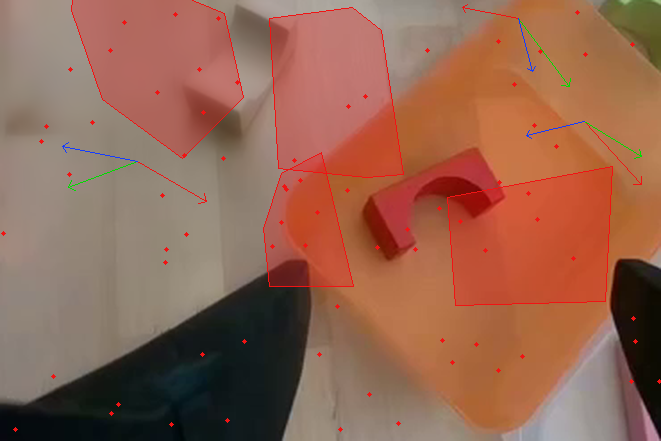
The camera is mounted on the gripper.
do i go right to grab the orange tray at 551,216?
Yep.
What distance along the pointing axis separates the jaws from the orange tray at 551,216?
About 20.1 centimetres.
